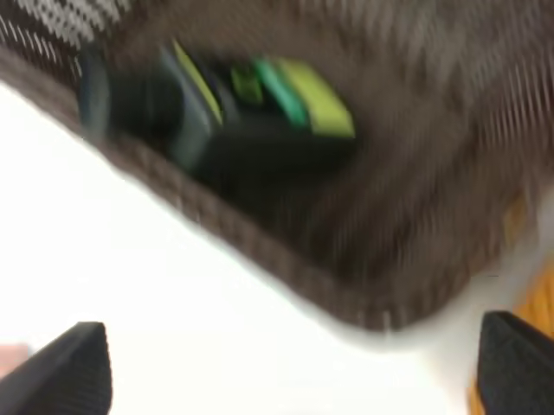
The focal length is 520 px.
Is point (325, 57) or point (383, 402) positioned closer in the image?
point (383, 402)

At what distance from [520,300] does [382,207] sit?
94 millimetres

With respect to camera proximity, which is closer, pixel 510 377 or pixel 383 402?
pixel 510 377

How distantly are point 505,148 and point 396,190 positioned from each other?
0.07 meters

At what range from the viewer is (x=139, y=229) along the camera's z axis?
0.33m

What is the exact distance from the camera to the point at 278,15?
370 mm

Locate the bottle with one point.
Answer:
(234,112)

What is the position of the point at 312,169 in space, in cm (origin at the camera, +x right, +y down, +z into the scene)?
(2.4, -2.7, 33.7)

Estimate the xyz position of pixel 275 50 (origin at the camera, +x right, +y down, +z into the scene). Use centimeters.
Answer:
(0.0, -11.2, 36.3)

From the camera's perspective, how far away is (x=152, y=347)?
1.023 feet

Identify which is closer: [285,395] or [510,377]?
[510,377]

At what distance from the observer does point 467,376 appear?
29.2cm

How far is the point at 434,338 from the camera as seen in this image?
0.979ft

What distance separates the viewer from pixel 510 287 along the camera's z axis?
30.6 cm

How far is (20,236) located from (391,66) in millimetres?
267

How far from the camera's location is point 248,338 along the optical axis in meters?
0.31

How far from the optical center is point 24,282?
32.7 cm

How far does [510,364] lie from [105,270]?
270 mm
